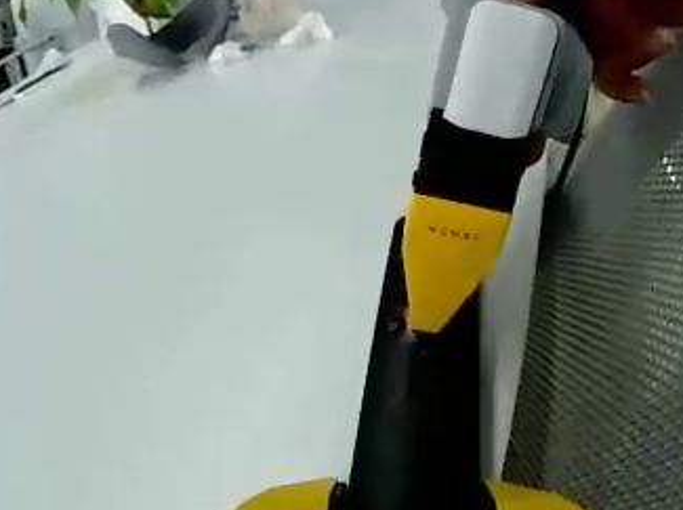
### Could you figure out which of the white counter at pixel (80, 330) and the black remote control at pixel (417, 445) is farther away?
The white counter.

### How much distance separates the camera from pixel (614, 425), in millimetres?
Approximately 122 millimetres.

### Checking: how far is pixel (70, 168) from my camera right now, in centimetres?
Approximately 33.7 centimetres.

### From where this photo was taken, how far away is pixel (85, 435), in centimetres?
Approximately 15.1 centimetres.

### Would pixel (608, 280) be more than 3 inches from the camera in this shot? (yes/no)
Yes.

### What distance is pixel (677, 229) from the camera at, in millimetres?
Approximately 124 millimetres.

